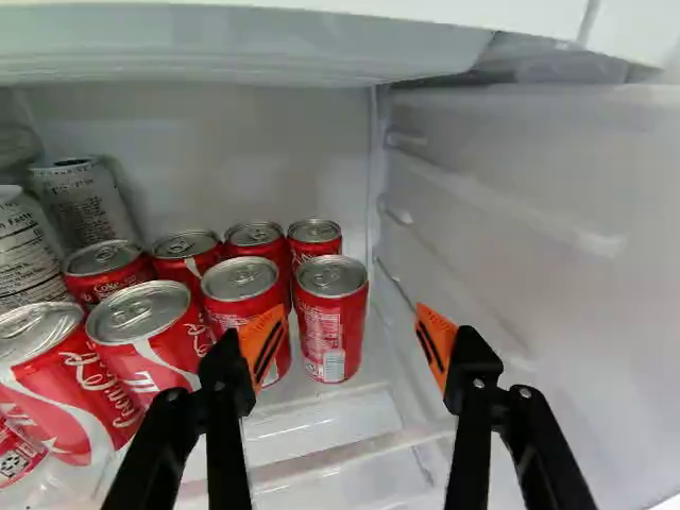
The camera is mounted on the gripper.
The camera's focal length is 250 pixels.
* **measured depth of the point at (478, 300):** 7.8 inches.
* **depth reading for the point at (458, 172):** 8.1 inches.
* **depth reading for the point at (546, 373):** 5.9 inches.
* **measured depth of the point at (464, 115):** 7.6 inches.
* **straight-line distance the point at (546, 373) to the point at (478, 300):** 2.5 inches.
* **camera depth of the point at (318, 292):** 6.9 inches.
